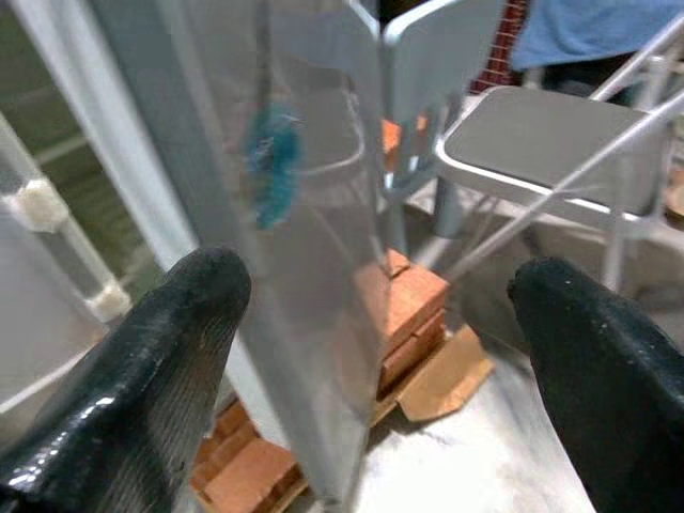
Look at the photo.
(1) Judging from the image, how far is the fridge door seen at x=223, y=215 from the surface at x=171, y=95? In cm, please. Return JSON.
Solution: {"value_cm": 6.8}
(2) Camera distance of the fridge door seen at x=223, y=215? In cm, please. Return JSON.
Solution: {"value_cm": 24.3}
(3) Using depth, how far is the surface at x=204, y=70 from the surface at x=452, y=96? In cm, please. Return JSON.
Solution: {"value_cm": 75.5}
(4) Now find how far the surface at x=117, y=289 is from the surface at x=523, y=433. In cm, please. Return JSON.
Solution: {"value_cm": 72.0}
